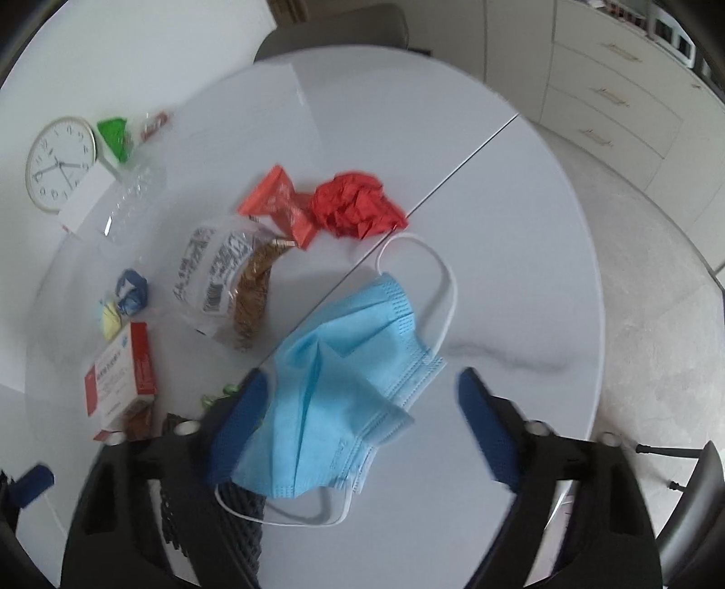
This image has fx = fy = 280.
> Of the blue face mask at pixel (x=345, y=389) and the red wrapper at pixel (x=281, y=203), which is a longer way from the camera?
That's the red wrapper.
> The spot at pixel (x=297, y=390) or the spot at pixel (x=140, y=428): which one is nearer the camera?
The spot at pixel (x=297, y=390), by the look of it.
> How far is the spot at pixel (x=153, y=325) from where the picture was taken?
Somewhere near 22.0cm.
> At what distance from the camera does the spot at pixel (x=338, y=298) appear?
Looks like 19.2cm.
